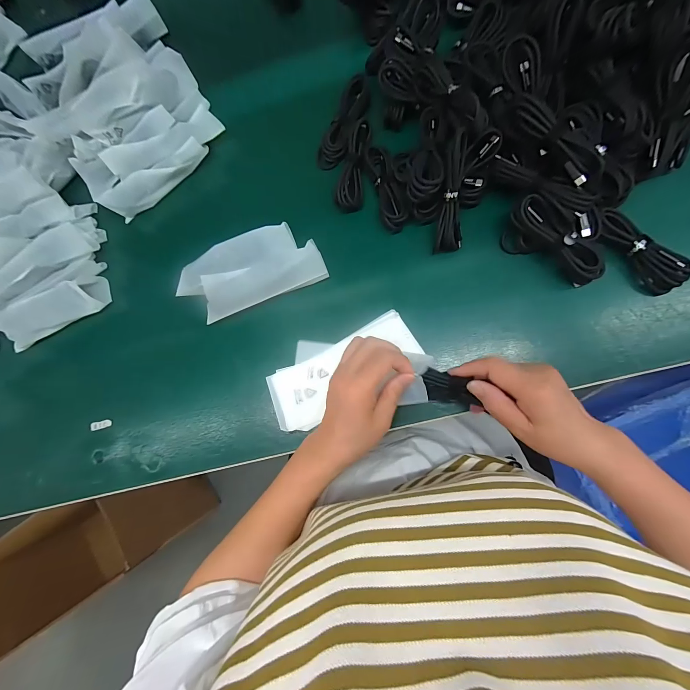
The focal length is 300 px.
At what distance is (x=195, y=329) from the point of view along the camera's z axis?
564 millimetres

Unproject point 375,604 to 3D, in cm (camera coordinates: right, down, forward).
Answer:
(1.7, 14.1, 16.5)

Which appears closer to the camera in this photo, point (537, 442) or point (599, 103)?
point (537, 442)

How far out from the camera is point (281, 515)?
0.959 ft

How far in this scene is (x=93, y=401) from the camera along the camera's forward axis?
481 mm

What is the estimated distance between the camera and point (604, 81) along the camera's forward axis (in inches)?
11.68

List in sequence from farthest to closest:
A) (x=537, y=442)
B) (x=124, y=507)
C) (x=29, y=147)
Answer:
(x=124, y=507), (x=29, y=147), (x=537, y=442)

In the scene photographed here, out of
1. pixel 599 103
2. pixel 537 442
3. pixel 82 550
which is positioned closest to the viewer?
pixel 537 442

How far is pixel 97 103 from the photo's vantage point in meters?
0.37

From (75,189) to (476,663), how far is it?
0.67 meters

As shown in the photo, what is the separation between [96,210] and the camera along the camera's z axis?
0.44 m

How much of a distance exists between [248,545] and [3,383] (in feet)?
1.45

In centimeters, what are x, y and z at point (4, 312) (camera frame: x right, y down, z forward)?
(-44.8, -4.3, 40.0)

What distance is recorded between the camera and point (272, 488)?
312 millimetres

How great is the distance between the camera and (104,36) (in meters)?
0.39

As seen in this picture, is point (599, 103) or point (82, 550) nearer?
point (599, 103)

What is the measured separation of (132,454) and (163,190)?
0.35 metres

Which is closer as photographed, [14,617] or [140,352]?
[140,352]

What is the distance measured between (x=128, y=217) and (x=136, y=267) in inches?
3.32

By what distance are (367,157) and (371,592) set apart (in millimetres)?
421

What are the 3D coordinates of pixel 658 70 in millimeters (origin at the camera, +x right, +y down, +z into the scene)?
(303, -266, 294)

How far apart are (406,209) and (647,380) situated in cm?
81.2

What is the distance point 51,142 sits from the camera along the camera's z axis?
0.39 meters
